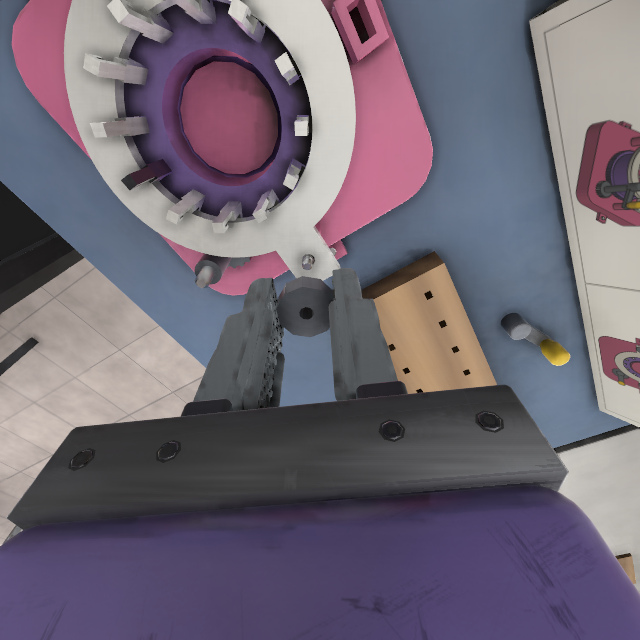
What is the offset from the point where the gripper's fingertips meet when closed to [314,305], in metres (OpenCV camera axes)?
(0.004, 0.003, -0.012)

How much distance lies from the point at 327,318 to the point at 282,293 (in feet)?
0.076

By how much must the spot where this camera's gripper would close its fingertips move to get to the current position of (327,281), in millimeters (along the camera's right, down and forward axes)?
(13, -26, 147)

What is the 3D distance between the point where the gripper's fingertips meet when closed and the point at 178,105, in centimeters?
13.1

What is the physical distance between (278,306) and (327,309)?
0.071ft

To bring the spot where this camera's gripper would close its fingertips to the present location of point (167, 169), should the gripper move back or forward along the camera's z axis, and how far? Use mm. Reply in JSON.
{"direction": "forward", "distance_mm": 19}

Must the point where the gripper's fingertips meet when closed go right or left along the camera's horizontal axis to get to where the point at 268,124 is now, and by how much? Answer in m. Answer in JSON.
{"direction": "left", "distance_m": 0.022}

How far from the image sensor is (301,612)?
1.56 inches

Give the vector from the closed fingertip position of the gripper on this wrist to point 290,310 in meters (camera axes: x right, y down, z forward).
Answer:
(-0.007, 0.006, -0.011)

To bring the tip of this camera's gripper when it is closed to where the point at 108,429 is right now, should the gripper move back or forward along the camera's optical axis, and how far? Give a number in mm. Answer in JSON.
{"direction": "back", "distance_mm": 84}

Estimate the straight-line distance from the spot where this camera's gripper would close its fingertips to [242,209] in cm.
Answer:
7.6

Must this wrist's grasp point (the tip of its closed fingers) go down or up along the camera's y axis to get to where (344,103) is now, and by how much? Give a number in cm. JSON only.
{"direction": "up", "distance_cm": 9.0}

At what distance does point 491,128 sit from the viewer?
233mm

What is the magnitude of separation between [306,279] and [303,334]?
1.02 inches

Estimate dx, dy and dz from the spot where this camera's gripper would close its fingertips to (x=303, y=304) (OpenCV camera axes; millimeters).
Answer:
(-1, 3, -12)

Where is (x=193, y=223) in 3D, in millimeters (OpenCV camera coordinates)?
(-70, -53, 178)

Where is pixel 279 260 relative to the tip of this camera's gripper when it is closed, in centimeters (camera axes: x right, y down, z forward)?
(-2.6, -3.8, 10.3)

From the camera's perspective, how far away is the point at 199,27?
0.472ft

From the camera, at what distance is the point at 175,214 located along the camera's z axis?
15.0 centimetres

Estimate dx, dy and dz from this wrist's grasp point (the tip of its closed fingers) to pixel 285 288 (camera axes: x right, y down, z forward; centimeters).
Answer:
(-0.9, -0.4, -1.1)
